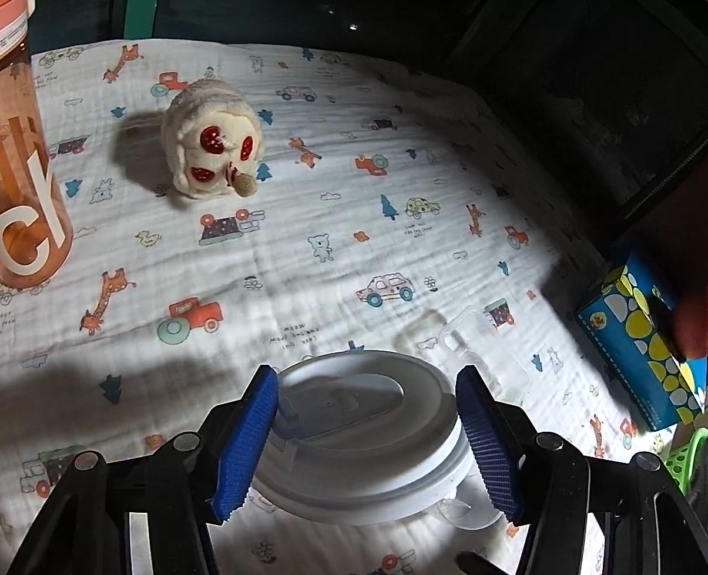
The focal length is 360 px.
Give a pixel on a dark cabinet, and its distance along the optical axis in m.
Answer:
[630, 76], 0.410 m

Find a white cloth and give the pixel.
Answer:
(307, 258)

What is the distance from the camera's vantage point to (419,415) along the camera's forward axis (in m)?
0.110

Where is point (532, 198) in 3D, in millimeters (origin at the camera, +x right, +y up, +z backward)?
(270, 135, -492)

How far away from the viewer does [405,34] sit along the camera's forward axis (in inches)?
19.62

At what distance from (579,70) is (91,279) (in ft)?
2.529

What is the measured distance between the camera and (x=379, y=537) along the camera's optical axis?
0.630ft

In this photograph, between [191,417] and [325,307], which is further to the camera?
[325,307]

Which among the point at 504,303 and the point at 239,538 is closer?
the point at 239,538

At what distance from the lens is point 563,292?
1.304 feet

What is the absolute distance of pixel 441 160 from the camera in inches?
17.40

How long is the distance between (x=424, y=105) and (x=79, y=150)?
474mm

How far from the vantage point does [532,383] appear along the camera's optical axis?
0.304 m

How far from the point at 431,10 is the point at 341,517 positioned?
2.198 ft

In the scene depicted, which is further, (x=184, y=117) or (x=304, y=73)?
(x=304, y=73)

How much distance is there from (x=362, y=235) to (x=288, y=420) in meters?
0.224

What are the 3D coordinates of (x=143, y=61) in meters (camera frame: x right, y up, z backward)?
(-0.223, 0.235, -0.277)

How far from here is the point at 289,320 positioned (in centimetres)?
24.9

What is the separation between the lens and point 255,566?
157mm
